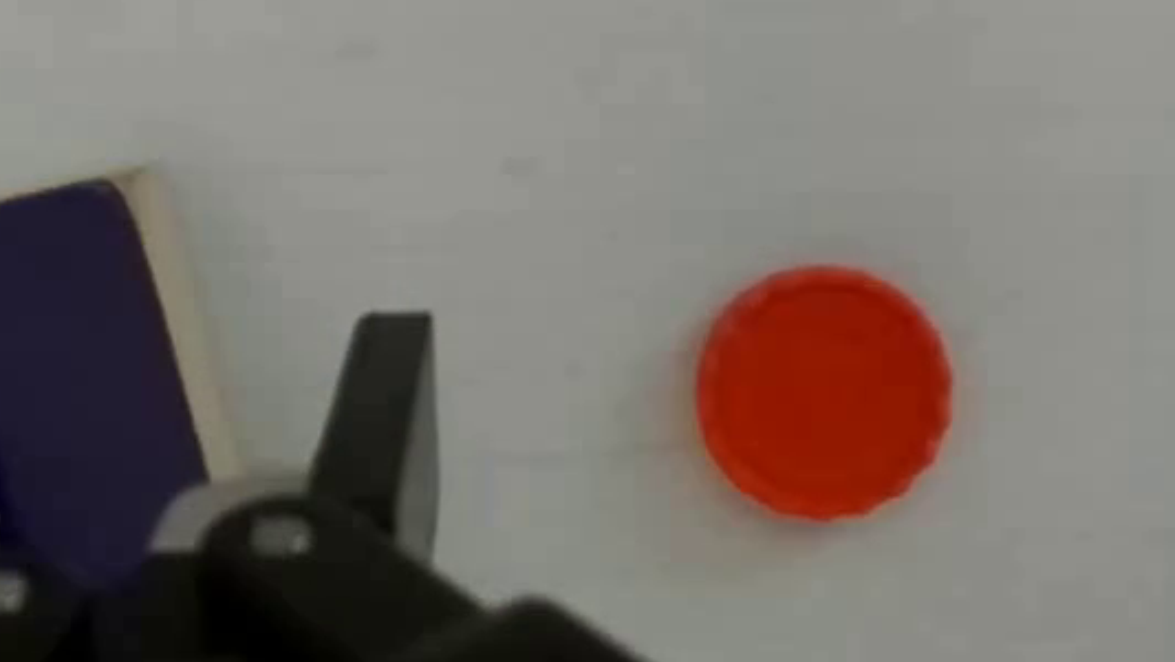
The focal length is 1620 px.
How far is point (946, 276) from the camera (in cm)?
20.5
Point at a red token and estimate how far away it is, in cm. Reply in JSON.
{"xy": [823, 358], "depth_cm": 20.1}
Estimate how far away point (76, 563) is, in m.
0.18
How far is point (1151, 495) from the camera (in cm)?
20.8
